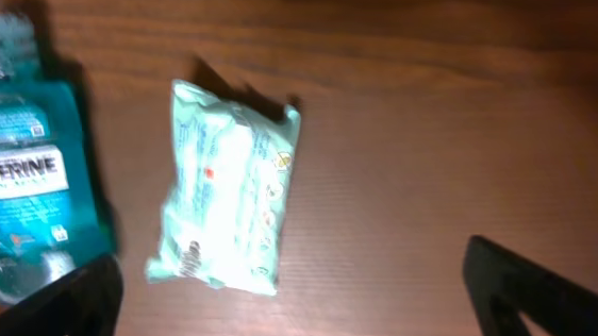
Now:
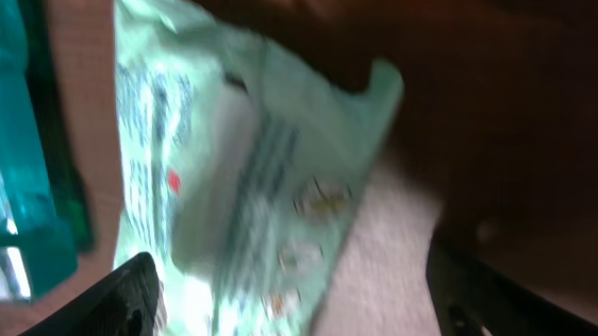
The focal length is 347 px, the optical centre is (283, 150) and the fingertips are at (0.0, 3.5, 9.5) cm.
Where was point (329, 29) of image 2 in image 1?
[265, 98]
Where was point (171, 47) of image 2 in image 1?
[207, 112]
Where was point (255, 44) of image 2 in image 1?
[239, 107]
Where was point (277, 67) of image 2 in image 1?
[249, 115]
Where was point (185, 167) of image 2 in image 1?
[216, 164]
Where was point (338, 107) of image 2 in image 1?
[275, 127]
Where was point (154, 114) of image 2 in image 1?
[200, 143]
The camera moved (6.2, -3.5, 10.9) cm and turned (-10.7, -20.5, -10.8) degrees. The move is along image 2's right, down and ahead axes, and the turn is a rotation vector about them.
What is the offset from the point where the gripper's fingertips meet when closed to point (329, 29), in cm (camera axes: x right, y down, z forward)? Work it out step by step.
In image 1: (265, 98)
Lens distortion: small
Without the rotation = (265, 98) rotated by (10.7, 20.5, 10.8) degrees = (413, 34)
Disparity in x = 413 − 329 = 84 px
Pixels from centre = 413 − 283 = 130 px
Depth = (focal length × move right − pixels from centre × move ahead) ÷ disparity = (347 × 6.2 − 130 × 10.9) ÷ 84 = (2151.4 − 1417) ÷ 84 = 734.4 ÷ 84 = 8.7 cm
Right of the camera = (x − centre x) × depth ÷ focal length = (329 − 283) × 8.7 ÷ 347 = 1.2 cm
Down from the camera = (y − centre y) × depth ÷ focal length = (29 − 150) × 8.7 ÷ 347 = -3.0 cm
From the fingertips = (right, down, depth) − fingertips = (1.2, -3.0, 8.7) − (0.0, 3.5, 9.5) = (1.2, -6.5, -0.8) cm
Between the fingers? no
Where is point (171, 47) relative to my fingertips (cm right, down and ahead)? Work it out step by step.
In image 1: (207, 112)
Lens distortion: small
Without the rotation = (207, 112) rotated by (10.7, 20.5, 10.8) degrees = (347, 42)
Disparity in x = 347 − 171 = 176 px
Pixels from centre = 347 − 283 = 64 px
Depth = (focal length × move right − pixels from centre × move ahead) ÷ disparity = (347 × 6.2 − 64 × 10.9) ÷ 176 = (2151.4 − 697.6) ÷ 176 = 1453.8 ÷ 176 = 8.3 cm
Right of the camera = (x − centre x) × depth ÷ focal length = (171 − 283) × 8.3 ÷ 347 = -2.7 cm
Down from the camera = (y − centre y) × depth ÷ focal length = (47 − 150) × 8.3 ÷ 347 = -2.5 cm
From the fingertips = (right, down, depth) − fingertips = (-2.7, -2.5, 8.3) − (0.0, 3.5, 9.5) = (-2.7, -6.0, -1.2) cm
Between the fingers? no
